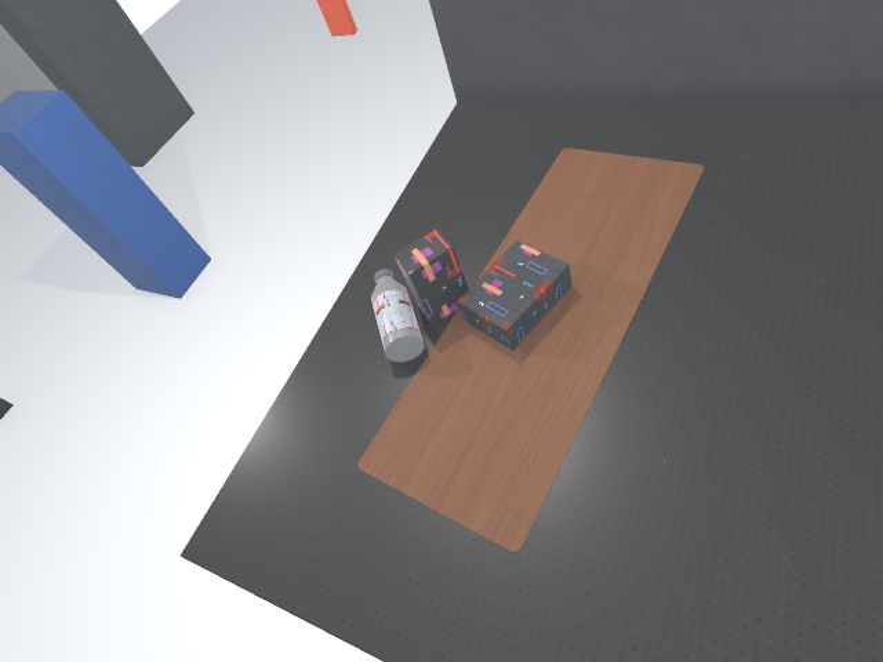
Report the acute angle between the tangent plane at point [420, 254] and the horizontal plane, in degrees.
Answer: 0
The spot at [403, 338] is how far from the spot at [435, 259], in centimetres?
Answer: 11.6
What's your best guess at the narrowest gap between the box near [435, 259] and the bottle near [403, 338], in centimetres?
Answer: 0.6
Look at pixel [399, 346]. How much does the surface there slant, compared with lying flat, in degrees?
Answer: 89
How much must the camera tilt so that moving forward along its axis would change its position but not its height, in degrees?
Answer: 51
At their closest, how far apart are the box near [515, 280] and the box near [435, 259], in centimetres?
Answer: 1.7
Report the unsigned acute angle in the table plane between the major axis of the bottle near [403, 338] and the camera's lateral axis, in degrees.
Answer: 74
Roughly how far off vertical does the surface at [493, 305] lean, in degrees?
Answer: 90
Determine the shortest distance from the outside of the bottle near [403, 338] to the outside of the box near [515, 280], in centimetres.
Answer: 6.4
